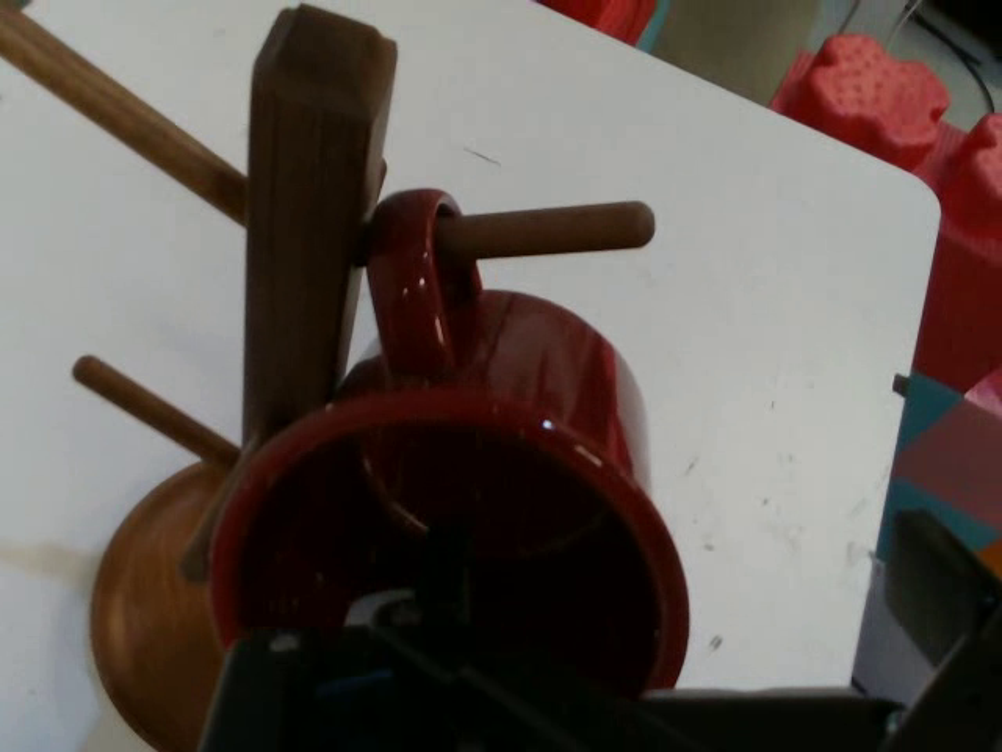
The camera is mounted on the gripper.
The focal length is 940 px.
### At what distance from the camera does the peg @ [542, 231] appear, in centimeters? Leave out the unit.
18.5

